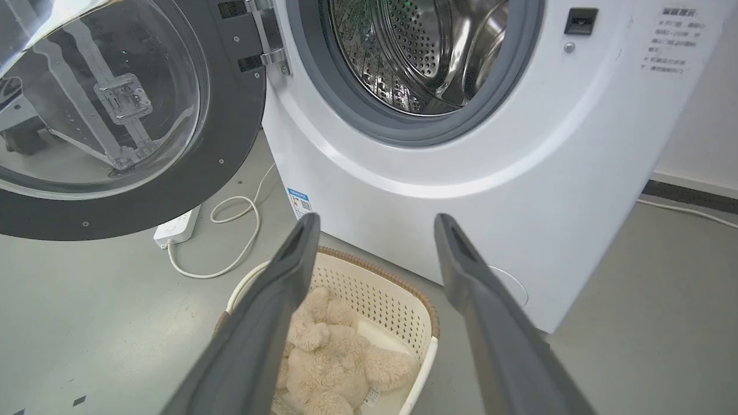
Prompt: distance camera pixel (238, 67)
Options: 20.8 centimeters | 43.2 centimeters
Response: 43.2 centimeters

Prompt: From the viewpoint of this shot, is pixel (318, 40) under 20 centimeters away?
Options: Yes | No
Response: No

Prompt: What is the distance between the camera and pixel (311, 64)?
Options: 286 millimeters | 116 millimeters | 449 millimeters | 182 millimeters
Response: 449 millimeters

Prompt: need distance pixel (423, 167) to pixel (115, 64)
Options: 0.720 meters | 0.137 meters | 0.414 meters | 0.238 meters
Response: 0.414 meters

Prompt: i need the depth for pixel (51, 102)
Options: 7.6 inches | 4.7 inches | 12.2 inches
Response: 12.2 inches

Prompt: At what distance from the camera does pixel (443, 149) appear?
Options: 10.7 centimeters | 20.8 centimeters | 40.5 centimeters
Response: 40.5 centimeters

